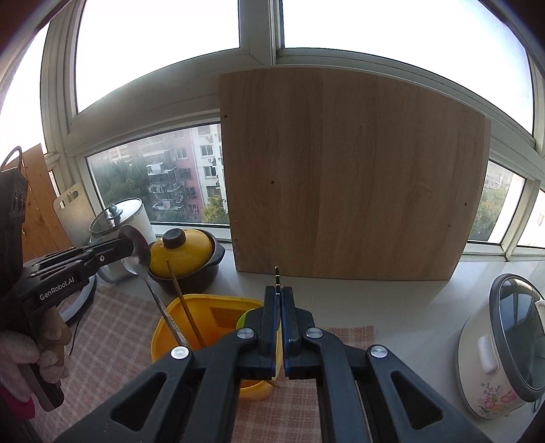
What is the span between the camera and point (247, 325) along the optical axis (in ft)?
0.299

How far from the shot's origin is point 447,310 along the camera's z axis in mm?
332

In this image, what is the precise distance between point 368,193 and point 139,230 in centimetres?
51.2

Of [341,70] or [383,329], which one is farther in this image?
[383,329]

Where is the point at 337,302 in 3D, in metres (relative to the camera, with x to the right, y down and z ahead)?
(0.128, 0.133, 0.396)

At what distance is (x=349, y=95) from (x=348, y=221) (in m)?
0.226

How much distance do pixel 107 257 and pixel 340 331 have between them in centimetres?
36.4

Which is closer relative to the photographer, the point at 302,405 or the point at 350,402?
the point at 350,402

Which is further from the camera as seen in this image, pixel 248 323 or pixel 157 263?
pixel 157 263

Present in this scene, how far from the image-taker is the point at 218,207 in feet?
1.820

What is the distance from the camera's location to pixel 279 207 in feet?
1.253

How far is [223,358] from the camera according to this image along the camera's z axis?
6.3cm

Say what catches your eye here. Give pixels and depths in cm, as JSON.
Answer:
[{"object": "checked cloth", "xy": [116, 341], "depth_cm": 30.2}, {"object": "table", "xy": [392, 307], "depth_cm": 36.9}, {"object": "yellow container", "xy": [204, 315], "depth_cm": 26.3}]

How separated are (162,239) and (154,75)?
36.3 cm

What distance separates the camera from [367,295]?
0.403m

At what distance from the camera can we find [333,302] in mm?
396

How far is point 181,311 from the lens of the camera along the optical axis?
0.241m

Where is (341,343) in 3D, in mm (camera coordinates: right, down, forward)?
(26, 42, 71)
